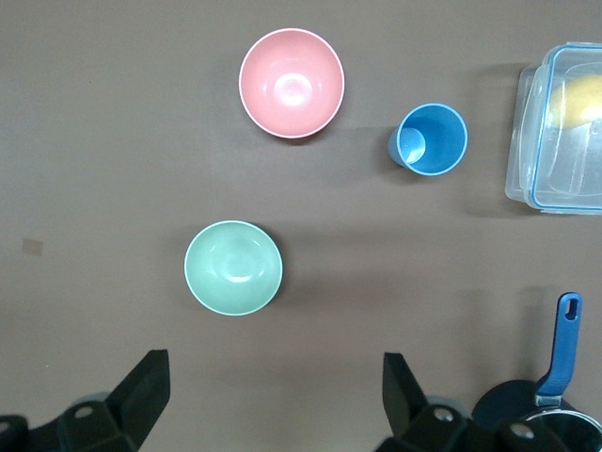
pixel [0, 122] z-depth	52.1 cm.
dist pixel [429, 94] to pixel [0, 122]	61.9 cm.
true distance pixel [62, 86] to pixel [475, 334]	72.1 cm.
